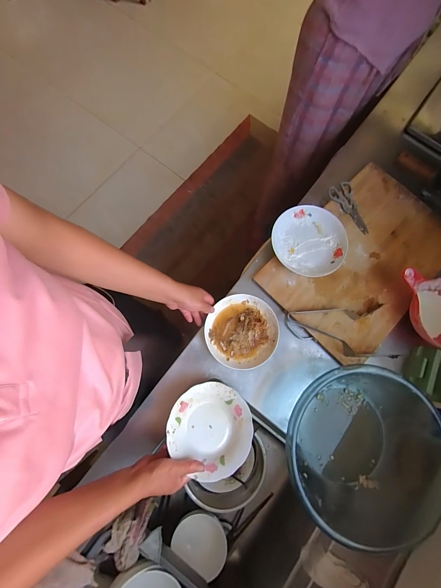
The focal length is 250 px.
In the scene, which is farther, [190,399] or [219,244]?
[219,244]

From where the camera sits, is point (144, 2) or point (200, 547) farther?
point (144, 2)

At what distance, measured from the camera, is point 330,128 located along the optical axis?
838 millimetres

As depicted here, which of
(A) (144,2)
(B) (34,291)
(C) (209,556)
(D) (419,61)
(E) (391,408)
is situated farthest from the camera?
(A) (144,2)

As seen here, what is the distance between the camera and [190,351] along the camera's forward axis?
61.6 cm

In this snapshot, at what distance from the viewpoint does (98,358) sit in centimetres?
35.3

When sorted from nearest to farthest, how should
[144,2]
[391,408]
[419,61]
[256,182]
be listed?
[391,408]
[419,61]
[256,182]
[144,2]

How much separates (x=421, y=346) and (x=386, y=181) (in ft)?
1.488

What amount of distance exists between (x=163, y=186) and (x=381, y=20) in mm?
1222

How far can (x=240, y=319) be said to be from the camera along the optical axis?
0.603 metres

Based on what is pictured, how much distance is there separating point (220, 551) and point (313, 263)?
2.558 ft

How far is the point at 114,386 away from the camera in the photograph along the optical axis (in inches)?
14.74

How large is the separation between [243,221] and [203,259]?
33.8cm

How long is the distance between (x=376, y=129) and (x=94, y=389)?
105.8 centimetres

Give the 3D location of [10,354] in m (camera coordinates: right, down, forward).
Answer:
(-0.169, 0.049, 0.202)

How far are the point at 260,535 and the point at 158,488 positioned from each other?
492mm

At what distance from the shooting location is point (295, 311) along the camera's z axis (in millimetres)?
611

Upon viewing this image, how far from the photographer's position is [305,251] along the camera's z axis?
2.101ft

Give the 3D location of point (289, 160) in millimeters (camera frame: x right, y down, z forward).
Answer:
(273, -529, 995)

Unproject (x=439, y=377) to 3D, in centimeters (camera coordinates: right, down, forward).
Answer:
(52.2, 19.9, 59.8)

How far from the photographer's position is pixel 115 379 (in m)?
0.380

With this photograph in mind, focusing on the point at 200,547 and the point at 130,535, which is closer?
the point at 130,535

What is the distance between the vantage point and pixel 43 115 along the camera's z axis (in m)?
1.666
